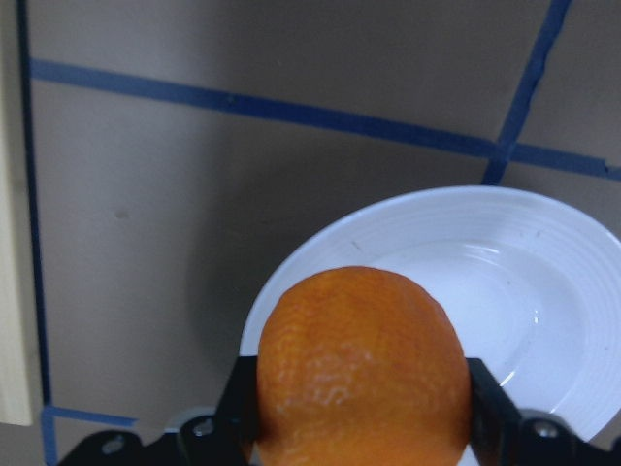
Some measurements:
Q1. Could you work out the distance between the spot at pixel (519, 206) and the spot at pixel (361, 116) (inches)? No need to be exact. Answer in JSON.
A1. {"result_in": 3}

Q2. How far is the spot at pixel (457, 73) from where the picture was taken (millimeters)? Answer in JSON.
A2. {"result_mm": 211}

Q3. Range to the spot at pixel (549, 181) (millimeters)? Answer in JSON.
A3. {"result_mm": 235}

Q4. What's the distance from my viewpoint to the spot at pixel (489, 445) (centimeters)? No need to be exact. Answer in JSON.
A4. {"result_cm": 13}

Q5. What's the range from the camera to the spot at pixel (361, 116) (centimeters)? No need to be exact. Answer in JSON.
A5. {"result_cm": 22}

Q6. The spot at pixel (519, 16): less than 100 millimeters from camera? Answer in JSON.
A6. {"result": false}

